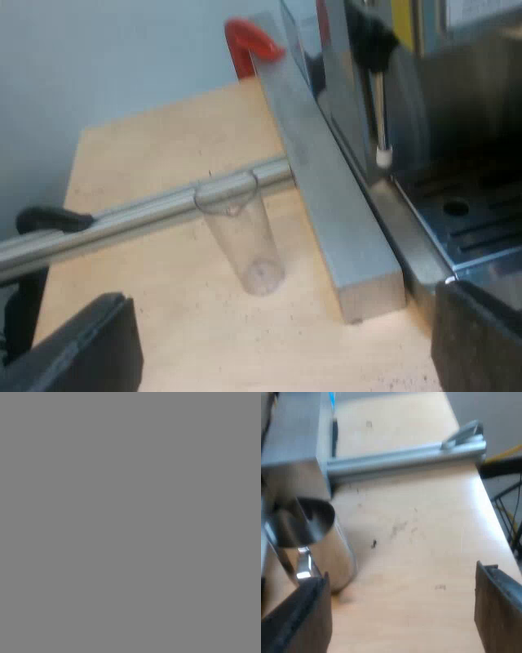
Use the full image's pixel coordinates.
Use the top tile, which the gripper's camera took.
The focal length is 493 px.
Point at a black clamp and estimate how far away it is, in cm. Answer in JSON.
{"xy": [49, 218], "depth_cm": 53.4}
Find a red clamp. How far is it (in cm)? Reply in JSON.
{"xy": [249, 41], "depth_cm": 67.8}
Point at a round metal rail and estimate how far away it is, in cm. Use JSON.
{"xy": [139, 216], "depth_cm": 52.7}
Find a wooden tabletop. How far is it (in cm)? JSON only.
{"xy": [139, 163], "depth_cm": 63.8}
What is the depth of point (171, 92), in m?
0.820
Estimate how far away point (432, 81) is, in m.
0.373
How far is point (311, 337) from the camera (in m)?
0.395
